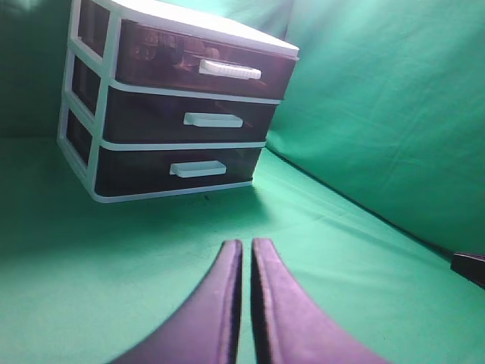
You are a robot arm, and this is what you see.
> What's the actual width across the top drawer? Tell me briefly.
roughly 7.3 centimetres
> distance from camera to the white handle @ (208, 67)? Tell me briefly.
I'd estimate 55.1 centimetres.
